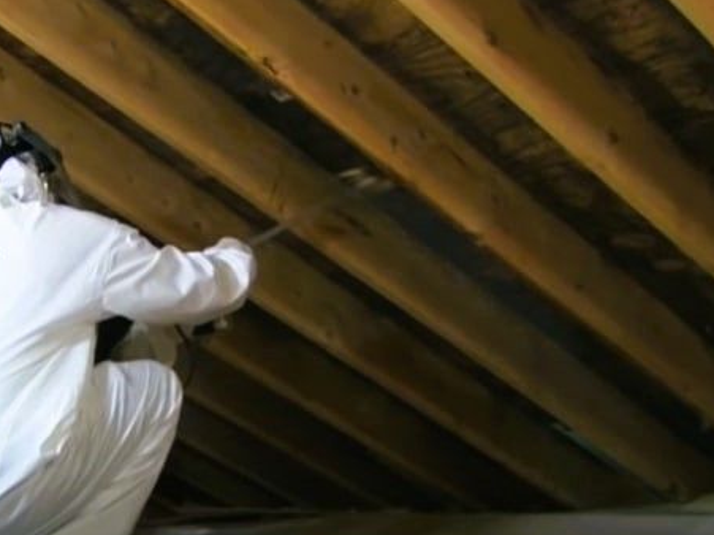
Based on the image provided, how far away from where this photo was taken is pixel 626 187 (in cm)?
253

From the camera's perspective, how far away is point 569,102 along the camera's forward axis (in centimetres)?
241

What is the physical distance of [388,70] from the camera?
8.94 feet

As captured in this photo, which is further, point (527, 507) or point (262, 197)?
point (527, 507)

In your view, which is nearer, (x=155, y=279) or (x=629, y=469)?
(x=155, y=279)

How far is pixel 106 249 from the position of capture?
2229 millimetres

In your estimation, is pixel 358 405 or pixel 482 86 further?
pixel 358 405

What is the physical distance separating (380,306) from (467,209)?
81cm

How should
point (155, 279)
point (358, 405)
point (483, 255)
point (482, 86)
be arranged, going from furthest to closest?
point (358, 405) → point (483, 255) → point (482, 86) → point (155, 279)

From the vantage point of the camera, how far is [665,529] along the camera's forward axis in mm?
3579

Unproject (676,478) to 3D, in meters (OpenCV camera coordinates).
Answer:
(0.88, 0.58, 3.82)

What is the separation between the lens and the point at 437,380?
12.1 ft

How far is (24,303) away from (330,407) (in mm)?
1803

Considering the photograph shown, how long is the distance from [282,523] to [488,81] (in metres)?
2.26

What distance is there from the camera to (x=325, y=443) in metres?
4.35

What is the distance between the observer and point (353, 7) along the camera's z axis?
2.60 m

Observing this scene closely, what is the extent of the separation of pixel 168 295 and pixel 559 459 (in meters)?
2.03

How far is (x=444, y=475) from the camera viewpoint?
4274 mm

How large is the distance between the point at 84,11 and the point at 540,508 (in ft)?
7.83

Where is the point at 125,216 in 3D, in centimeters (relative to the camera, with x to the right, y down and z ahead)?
(-55, -12, 317)

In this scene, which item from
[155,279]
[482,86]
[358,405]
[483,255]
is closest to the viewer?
[155,279]

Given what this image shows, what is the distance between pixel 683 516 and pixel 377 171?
132 cm

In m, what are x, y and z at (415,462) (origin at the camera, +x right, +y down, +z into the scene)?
(0.18, 0.60, 4.14)
